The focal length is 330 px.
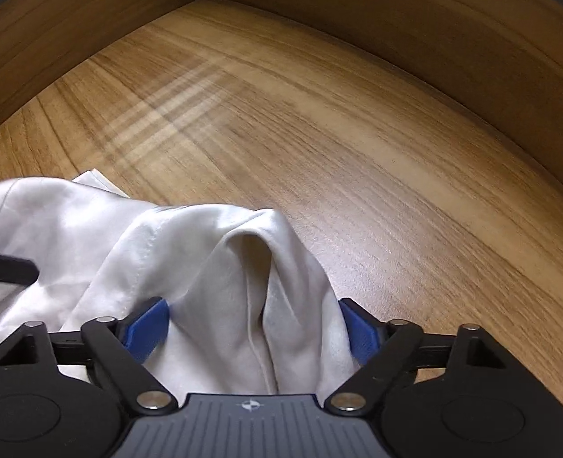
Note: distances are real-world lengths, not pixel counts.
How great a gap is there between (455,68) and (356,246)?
0.175 metres

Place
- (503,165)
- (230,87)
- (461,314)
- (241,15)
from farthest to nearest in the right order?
1. (241,15)
2. (230,87)
3. (503,165)
4. (461,314)

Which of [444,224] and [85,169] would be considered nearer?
[444,224]

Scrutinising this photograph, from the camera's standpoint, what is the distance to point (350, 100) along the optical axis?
242 mm

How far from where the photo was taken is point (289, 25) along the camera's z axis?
0.995 feet

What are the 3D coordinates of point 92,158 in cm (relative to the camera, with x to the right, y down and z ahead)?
(-15.2, -5.7, 23.2)

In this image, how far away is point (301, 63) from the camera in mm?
268

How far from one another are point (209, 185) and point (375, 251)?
0.367 ft

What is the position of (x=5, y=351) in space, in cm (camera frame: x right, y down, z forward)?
(-6.9, 3.2, 5.7)

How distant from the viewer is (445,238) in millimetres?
185

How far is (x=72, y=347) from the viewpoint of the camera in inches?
2.85

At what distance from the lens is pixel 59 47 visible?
0.885 ft

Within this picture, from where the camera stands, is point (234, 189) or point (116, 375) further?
point (234, 189)

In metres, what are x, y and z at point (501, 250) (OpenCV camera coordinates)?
(0.142, 0.014, 0.179)

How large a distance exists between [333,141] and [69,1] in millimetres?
325

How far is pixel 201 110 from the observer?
246 millimetres

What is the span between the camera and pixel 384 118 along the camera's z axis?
0.232 metres

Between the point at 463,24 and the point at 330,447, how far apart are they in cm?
26.8

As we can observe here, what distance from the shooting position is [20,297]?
0.148 meters

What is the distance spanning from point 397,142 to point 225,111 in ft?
0.433

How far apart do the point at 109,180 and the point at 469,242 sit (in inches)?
9.85

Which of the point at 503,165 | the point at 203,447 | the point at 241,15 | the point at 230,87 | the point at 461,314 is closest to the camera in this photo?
the point at 203,447

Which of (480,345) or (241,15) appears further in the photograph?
(241,15)
